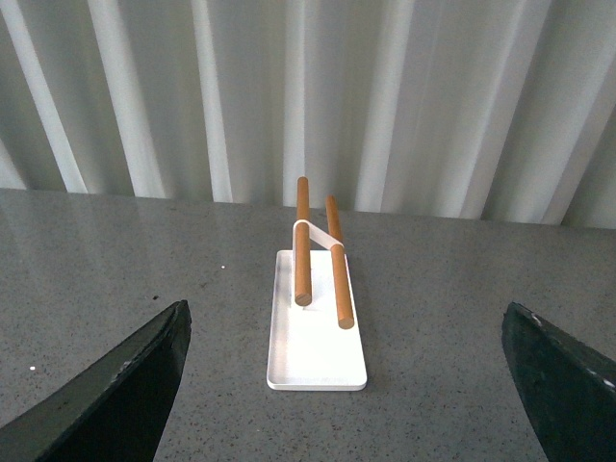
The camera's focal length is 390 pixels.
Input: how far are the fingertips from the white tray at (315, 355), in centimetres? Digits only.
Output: 35.4
